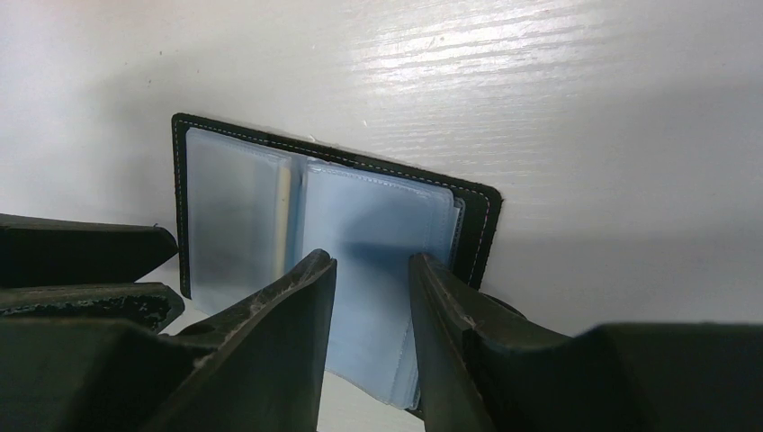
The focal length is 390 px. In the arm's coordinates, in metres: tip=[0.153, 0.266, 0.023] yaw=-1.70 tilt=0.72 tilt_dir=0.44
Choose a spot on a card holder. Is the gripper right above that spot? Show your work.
Card holder: pixel (282, 197)
Where the gripper would land: (380, 255)
Error right in the picture ≈ -0.045 m
Error up in the picture ≈ 0.019 m
Picture right, in the arm's axes = (cos(yaw), sin(yaw)) = (cos(-1.70), sin(-1.70)) = (-0.129, -0.992)
Picture up, in the arm's axes = (-sin(yaw), cos(yaw)) = (0.992, -0.129)
Move = error right × picture right + error up × picture up = -0.045 × (-0.129, -0.992) + 0.019 × (0.992, -0.129) = (0.025, 0.042) m
New position = tip + move = (0.153, 0.266) + (0.025, 0.042) = (0.178, 0.308) m
Length of the move = √(0.025² + 0.042²) = 0.049 m
Lined up (within 0.02 m)? 0.049 ≥ 0.02, so no
